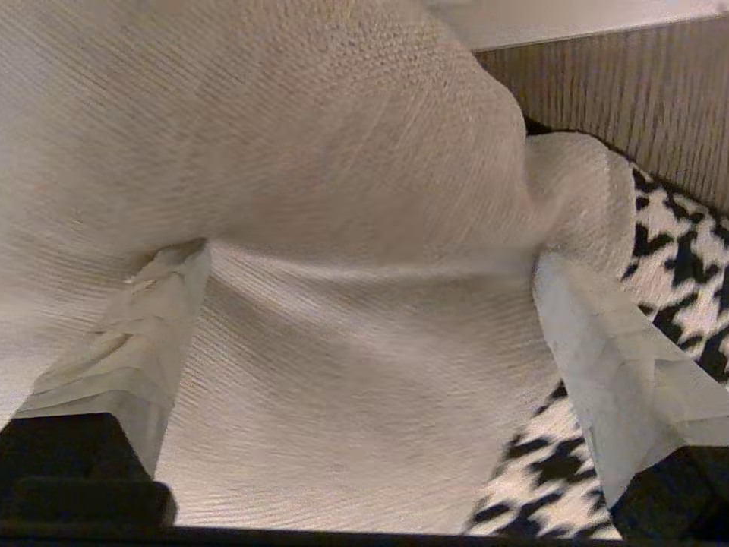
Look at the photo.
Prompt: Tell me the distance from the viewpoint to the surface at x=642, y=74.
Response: about 26.4 cm

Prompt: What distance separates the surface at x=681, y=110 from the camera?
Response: about 27.1 cm

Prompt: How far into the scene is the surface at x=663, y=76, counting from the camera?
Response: about 26.5 cm

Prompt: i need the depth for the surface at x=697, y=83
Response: about 26.6 cm

